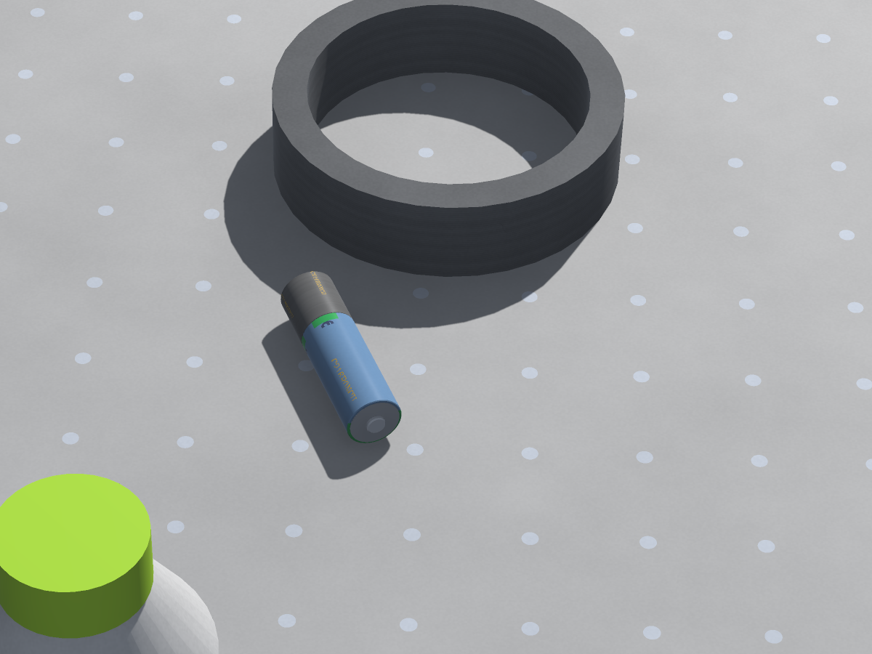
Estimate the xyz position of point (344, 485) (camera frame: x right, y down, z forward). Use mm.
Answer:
(-22, 39, 719)

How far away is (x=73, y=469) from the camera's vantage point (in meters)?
0.72

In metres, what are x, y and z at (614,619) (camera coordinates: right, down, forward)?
(0.042, 0.068, 0.690)

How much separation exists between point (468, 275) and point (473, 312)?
1.4 centimetres

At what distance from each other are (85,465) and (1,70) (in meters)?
0.16

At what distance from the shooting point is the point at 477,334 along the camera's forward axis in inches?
29.86

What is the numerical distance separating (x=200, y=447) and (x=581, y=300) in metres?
0.11

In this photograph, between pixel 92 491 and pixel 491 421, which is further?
pixel 491 421

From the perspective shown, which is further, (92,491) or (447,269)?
(447,269)

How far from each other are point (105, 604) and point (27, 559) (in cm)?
1.7

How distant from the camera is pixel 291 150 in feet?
2.54

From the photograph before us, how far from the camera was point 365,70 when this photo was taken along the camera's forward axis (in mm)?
825

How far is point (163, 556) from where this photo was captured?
0.70 meters

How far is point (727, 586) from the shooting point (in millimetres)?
698

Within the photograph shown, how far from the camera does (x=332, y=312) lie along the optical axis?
0.74 metres

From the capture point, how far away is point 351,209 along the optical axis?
2.518ft

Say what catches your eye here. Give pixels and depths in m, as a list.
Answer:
- battery (341,357): 0.731 m
